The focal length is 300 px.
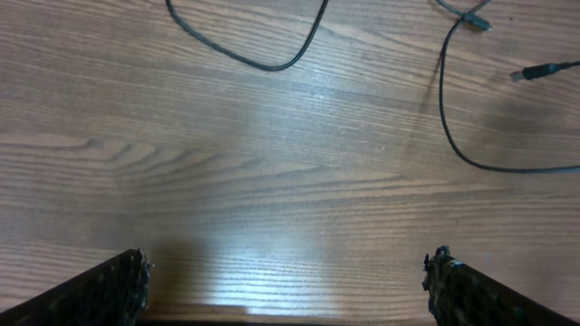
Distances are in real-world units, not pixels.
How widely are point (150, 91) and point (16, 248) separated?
0.733ft

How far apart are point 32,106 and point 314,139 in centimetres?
29.7

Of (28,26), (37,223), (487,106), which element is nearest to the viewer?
(28,26)

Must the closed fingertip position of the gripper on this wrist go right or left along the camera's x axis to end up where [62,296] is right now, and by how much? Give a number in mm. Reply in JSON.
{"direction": "left", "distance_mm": 49}

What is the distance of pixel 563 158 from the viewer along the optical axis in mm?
395

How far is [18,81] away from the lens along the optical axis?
294 millimetres

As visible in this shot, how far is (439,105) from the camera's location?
0.36 metres

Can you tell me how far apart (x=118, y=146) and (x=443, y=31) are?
395 mm

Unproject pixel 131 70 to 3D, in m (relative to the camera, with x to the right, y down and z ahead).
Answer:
(-0.167, -0.098, 0.307)

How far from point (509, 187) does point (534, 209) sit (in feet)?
0.17

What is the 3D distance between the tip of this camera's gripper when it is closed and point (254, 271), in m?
0.28

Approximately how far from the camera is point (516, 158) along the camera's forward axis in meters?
0.39

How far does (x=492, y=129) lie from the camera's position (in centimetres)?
37.5

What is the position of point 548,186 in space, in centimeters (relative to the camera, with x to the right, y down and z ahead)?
(35.2, 3.2, 39.8)

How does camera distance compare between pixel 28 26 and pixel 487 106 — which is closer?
pixel 28 26

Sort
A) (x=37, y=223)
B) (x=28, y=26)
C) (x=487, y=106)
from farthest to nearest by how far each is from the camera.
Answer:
(x=487, y=106) > (x=37, y=223) > (x=28, y=26)

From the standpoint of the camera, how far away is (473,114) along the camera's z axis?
369 millimetres

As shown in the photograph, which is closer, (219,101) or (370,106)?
(219,101)

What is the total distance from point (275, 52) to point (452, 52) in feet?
0.71

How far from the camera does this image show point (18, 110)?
29.7 centimetres

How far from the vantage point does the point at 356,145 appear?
353 mm

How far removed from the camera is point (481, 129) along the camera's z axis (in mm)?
373

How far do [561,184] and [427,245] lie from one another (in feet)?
0.69

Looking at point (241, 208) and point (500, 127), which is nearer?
point (241, 208)

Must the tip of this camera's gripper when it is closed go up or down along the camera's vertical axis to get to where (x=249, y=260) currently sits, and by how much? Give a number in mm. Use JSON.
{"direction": "down", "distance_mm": 83}

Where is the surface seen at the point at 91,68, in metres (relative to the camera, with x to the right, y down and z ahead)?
(-0.207, -0.098, 0.301)

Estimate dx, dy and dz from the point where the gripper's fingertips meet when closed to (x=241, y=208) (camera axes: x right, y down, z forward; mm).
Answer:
(-57, 19, 248)
